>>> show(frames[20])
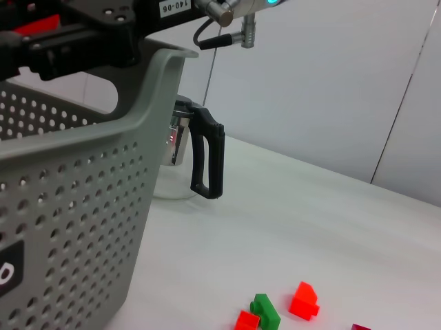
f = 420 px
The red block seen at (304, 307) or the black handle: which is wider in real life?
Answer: black handle
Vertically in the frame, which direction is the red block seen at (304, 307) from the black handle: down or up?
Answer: down
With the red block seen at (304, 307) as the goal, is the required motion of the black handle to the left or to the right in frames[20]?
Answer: right
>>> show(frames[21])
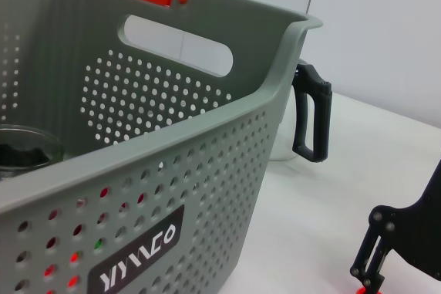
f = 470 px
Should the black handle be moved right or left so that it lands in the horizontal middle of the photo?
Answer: left
